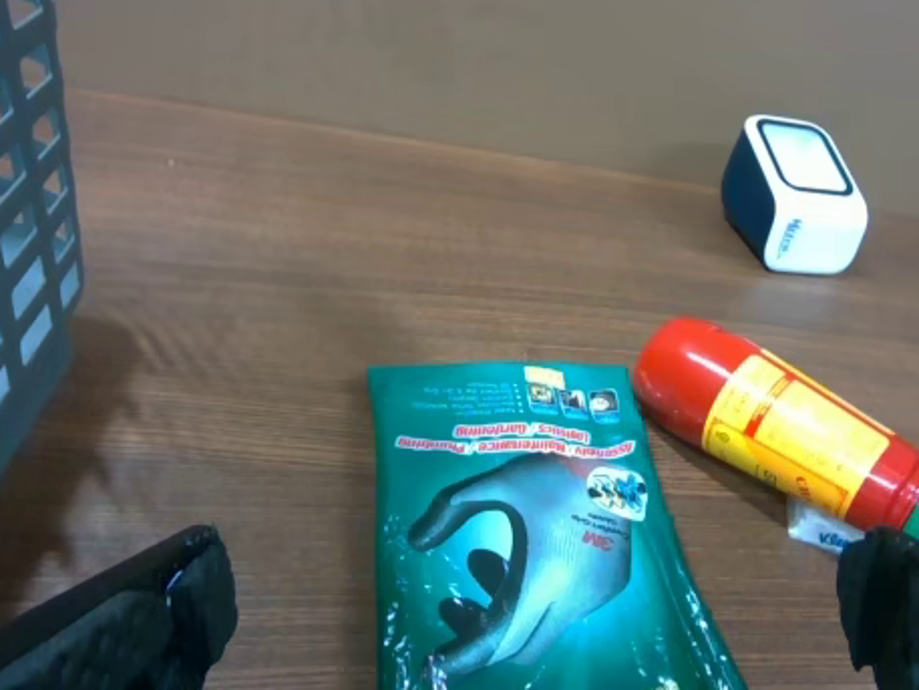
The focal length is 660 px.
* **TCP correction for the glove packet @ (537,596) (centimeters):** 0.4 to the left, 12.4 down
* **TCP lateral offset to the printed label @ (783,431) (centimeters):** 10.7 to the right
* **gripper advance to level with the glove packet @ (537,596) (centimeters):** 10.4
* **end effector to the printed label @ (783,431) axial (centimeters):** 17.6
